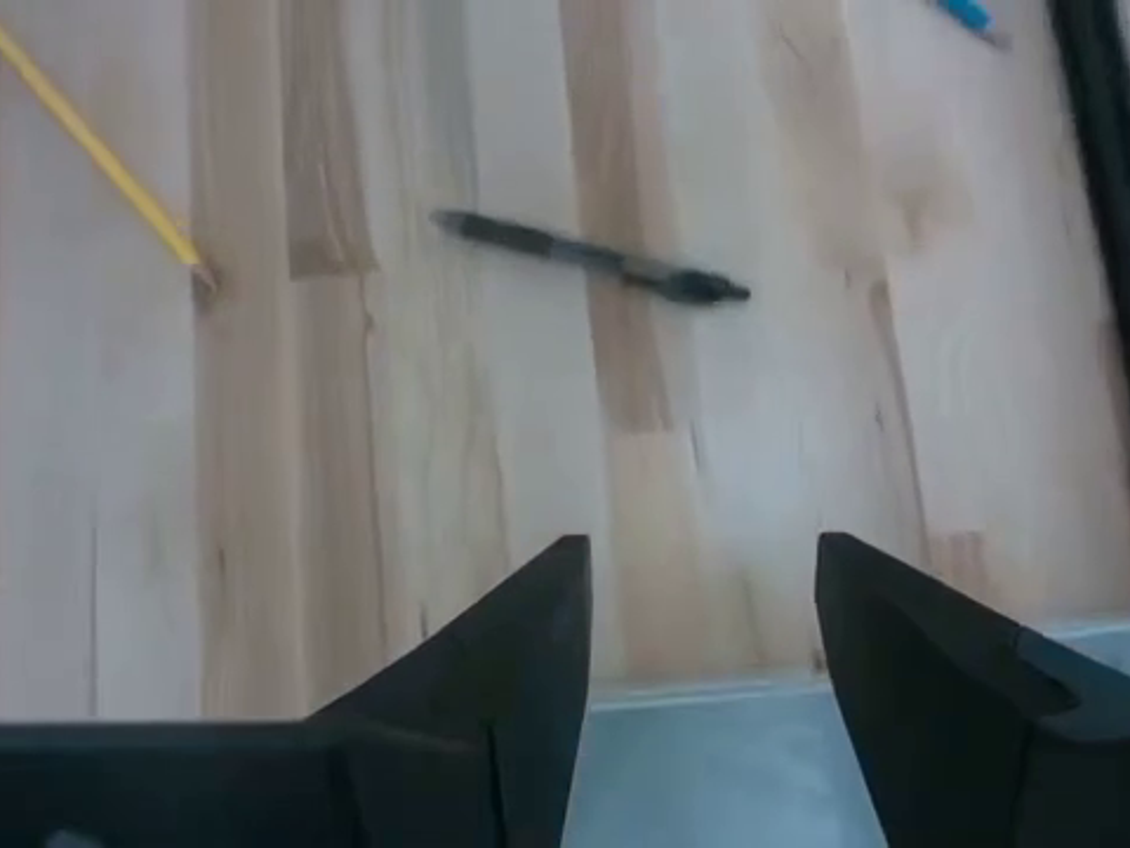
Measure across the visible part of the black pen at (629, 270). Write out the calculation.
Actual span ≈ 14.2 cm
Edges: (437, 222), (747, 300)
Apparent span = √((747 − 437)² + (300 − 222)²) = 320 px
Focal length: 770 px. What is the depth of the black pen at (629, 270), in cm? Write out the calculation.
Depth = focal length × actual span ÷ apparent span = 770 × 14.2 ÷ 320 = 34.2 cm
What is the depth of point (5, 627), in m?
0.317
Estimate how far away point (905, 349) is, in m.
0.330
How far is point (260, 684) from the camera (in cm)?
31.3
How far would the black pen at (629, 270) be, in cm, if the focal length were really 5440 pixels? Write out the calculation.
Depth = focal length × actual span ÷ apparent span = 5440 × 14.2 ÷ 320 = 241.4 cm
